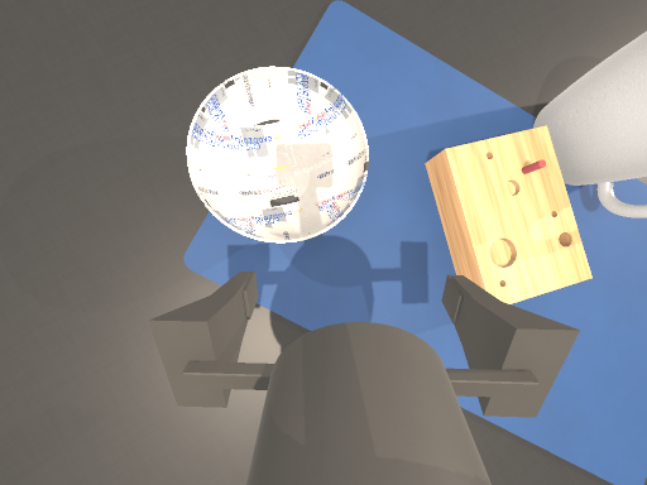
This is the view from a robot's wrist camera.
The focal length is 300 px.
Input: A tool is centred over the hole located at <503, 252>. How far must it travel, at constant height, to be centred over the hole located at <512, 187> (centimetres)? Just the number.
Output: 5.1
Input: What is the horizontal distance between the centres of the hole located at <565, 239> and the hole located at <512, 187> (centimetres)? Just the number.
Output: 5.8
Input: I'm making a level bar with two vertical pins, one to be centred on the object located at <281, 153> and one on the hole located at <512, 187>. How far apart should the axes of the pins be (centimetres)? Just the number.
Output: 17.7
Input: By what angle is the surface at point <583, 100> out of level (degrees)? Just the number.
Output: 86
